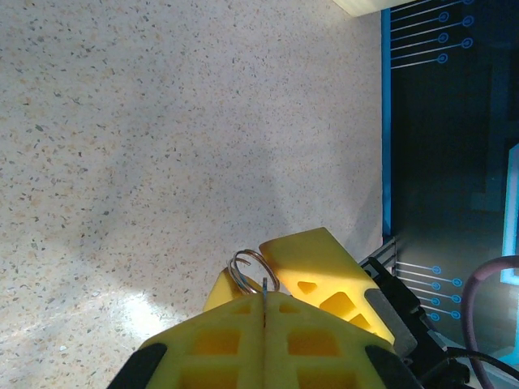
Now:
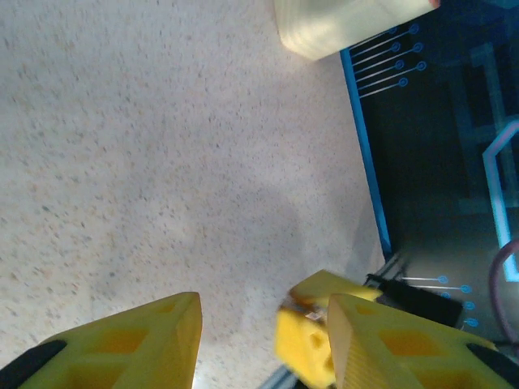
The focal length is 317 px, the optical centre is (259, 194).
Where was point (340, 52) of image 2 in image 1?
[382, 12]
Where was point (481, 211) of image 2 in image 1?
[492, 208]
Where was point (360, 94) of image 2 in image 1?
[392, 65]
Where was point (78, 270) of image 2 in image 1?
[69, 202]
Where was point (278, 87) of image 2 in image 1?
[311, 38]
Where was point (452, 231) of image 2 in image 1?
[457, 224]
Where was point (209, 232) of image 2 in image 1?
[215, 184]
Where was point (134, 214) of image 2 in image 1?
[137, 151]
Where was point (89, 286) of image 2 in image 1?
[80, 222]
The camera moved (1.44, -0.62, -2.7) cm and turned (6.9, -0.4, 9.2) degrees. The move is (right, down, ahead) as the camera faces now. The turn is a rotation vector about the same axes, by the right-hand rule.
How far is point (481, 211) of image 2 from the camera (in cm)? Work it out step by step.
In image 1: (492, 208)
Lens distortion: small
Corrected for the turn = (492, 208) rotated by (-6.9, 0.4, -9.2) degrees = (499, 208)
Parallax in x = 499 − 481 = 18 px
Pixels from centre = 499 − 259 = 240 px
Depth = (focal length × move right − pixels from centre × move ahead) ÷ parallax = (317 × 1.44 − 240 × (-2.7)) ÷ 18 = (456.48 − (-648)) ÷ 18 = 1104.48 ÷ 18 = 61.4 cm
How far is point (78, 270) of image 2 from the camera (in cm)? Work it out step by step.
In image 1: (69, 202)
Lens distortion: small
Corrected for the turn = (69, 202) rotated by (-6.9, 0.4, -9.2) degrees = (76, 271)
Parallax in x = 76 − 78 = -2 px, too small to triangulate
Depth ≈ 24.9 cm
